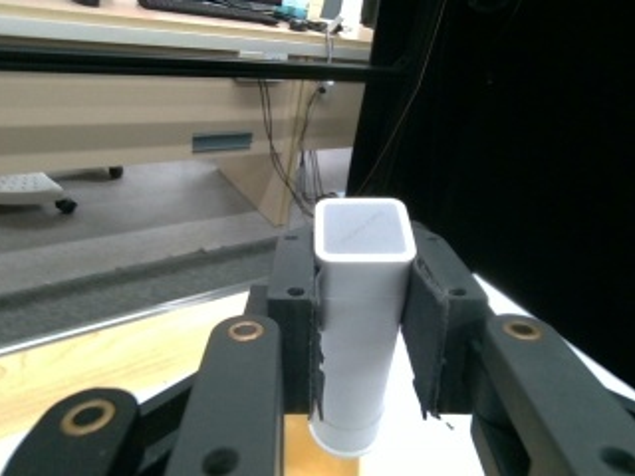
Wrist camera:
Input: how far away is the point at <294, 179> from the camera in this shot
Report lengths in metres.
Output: The point at <294, 179> sits about 1.588 m away.
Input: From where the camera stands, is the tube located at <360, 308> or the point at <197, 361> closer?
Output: The tube located at <360, 308> is the nearer one.
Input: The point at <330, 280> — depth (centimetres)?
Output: Roughly 9.2 cm from the viewpoint.
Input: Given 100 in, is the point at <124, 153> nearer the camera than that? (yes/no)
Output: yes
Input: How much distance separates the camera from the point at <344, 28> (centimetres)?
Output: 139.6 cm or so.
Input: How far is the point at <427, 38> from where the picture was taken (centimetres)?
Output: The point at <427, 38> sits about 114.9 cm away.
